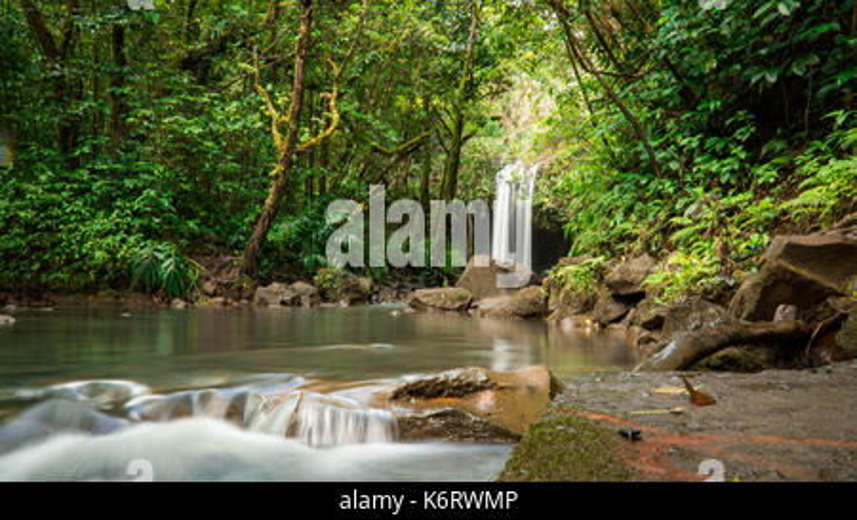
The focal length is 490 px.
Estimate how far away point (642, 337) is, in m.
4.535
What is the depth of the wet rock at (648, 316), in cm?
450.4
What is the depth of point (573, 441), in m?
1.275
